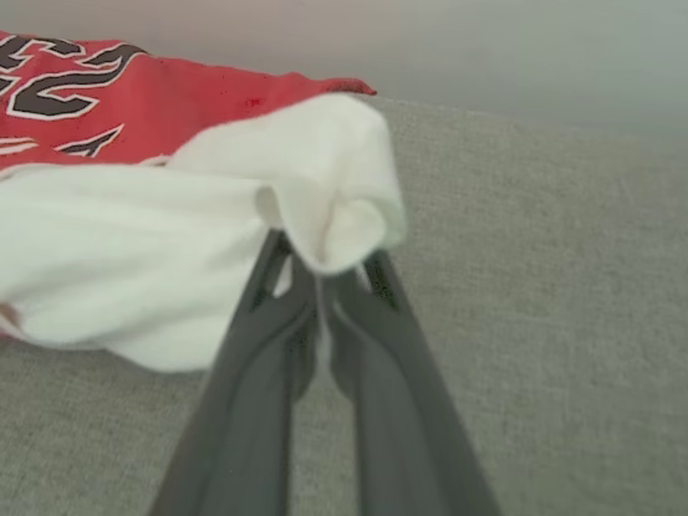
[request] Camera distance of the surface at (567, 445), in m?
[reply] 0.179
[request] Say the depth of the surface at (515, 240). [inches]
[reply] 8.6
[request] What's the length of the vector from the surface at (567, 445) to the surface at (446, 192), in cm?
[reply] 9.5
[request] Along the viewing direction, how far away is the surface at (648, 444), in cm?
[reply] 18.0
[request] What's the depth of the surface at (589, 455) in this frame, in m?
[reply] 0.178
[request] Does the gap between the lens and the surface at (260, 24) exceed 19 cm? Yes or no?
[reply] yes
